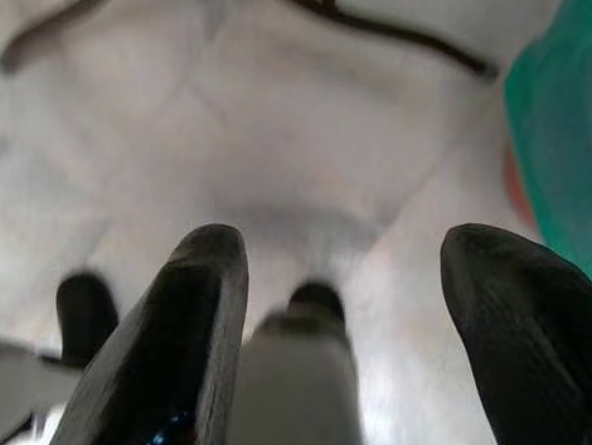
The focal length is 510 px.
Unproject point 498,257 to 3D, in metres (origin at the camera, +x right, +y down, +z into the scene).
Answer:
(0.032, 0.006, 0.081)

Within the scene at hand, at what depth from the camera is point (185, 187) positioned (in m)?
0.634

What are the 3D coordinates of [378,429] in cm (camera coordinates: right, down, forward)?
(9.7, 24.2, 60.5)

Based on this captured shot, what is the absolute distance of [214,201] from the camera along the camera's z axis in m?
0.632

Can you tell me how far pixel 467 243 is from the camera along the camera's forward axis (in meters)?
0.091

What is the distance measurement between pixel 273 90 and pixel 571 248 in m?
0.385

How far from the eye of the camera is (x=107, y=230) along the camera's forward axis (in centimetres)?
63.5

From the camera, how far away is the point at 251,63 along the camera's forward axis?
2.104 ft

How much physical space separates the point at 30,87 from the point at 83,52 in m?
0.085

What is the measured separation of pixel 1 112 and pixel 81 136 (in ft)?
0.389

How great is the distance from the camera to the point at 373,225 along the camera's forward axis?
0.621 m

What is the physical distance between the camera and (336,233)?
623mm

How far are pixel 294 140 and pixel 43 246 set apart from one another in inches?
13.67

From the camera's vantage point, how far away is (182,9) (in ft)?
2.139
